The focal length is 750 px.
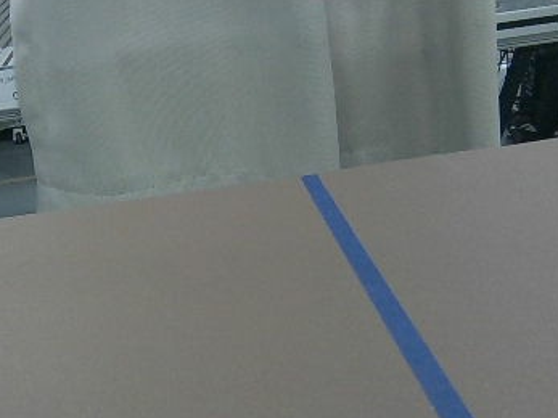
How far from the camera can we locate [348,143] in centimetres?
103.3

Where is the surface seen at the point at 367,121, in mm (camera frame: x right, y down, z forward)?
(119, -119, 1036)

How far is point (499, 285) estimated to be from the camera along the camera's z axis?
0.323 metres

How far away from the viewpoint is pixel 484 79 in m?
0.962

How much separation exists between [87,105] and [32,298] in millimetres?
653

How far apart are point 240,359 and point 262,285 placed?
56mm

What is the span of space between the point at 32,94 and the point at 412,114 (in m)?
0.505

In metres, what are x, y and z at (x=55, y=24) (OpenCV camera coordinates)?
(-0.278, -0.230, 0.915)

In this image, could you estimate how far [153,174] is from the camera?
1.020m

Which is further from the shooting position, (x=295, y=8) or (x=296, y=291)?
(x=295, y=8)

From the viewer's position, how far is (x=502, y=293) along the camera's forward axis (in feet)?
1.043

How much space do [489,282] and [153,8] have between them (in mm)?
708

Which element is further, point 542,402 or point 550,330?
point 550,330

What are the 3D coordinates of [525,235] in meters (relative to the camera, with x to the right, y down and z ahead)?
(0.114, 0.013, 0.361)

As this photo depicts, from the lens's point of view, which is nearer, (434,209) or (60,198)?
(434,209)

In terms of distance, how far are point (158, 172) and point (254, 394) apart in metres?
0.779

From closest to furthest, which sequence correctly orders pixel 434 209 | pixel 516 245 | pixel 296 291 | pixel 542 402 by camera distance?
1. pixel 542 402
2. pixel 296 291
3. pixel 516 245
4. pixel 434 209

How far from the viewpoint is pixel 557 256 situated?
0.342m

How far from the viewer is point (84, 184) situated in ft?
3.282

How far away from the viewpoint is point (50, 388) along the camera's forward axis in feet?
0.919

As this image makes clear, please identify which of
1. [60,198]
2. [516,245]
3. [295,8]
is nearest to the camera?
[516,245]

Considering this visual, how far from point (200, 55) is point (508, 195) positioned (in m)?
0.622

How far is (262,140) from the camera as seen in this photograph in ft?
3.260
